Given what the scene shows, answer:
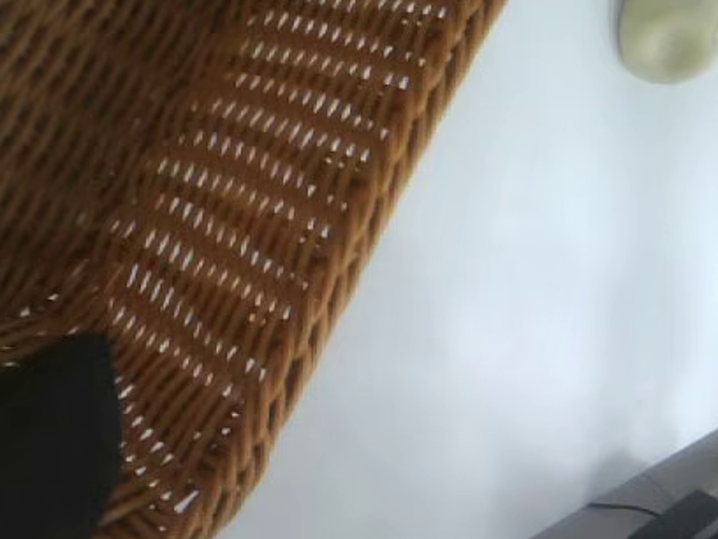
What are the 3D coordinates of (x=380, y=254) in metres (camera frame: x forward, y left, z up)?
(0.376, -0.009, 0.006)

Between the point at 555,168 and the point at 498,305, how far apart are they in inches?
2.81

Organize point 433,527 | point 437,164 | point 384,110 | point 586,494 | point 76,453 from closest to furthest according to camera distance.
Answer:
point 76,453 < point 384,110 < point 437,164 < point 433,527 < point 586,494

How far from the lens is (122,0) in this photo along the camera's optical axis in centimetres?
26.2

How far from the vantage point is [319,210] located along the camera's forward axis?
0.800 ft

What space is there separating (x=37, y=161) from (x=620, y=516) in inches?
16.24

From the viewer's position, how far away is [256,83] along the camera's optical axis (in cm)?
27.1

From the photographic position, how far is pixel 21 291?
0.270m

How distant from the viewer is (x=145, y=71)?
273mm

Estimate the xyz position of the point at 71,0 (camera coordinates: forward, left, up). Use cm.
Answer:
(25.4, 7.9, 7.4)

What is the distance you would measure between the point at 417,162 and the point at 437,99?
0.018 metres

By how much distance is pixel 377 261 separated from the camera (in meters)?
0.376

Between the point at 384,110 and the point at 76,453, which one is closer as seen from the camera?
the point at 76,453

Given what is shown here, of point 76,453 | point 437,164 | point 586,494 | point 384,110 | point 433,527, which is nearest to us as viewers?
point 76,453

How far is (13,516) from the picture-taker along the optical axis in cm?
10.2

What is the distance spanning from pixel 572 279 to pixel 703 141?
12.3cm

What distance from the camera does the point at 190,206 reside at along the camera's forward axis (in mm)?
269

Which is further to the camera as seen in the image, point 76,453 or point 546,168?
point 546,168

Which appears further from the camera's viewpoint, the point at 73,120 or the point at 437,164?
the point at 437,164

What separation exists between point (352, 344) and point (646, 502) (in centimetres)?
27.3

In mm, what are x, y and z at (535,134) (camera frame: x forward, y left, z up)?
(413, -82, 62)

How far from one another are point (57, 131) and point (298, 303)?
0.286ft

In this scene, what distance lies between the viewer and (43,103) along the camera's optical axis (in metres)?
0.257
